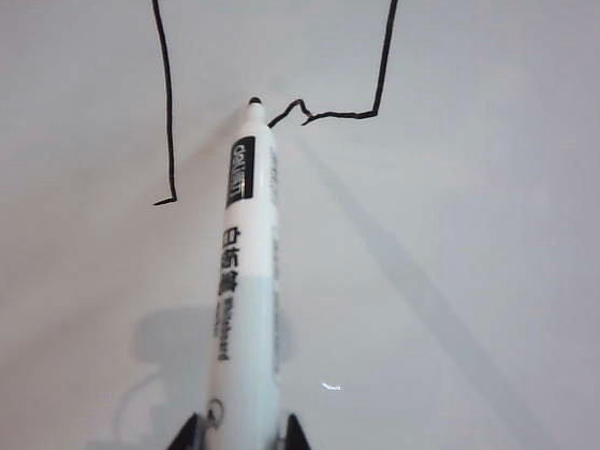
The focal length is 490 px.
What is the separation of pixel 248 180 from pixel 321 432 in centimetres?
22.5

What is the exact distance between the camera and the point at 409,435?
296 millimetres

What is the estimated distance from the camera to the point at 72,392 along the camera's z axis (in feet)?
1.142

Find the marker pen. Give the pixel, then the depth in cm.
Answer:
[242, 301], 11.0 cm

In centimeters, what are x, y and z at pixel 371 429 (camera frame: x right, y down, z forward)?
(4.4, 12.6, 30.0)

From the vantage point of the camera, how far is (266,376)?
0.328 ft

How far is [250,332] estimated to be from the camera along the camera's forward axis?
0.105 metres

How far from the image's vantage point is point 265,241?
0.408ft

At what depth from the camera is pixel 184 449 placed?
0.270 feet

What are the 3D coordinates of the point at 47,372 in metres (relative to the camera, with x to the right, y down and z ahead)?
(-0.182, 0.106, 0.349)

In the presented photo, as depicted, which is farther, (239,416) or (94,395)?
(94,395)

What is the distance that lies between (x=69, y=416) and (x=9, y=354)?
63mm

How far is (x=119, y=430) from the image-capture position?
13.65 inches

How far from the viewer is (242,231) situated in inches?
4.90

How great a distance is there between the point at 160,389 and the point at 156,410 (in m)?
0.018

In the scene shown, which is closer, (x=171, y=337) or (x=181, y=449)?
(x=181, y=449)

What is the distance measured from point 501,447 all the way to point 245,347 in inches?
9.71
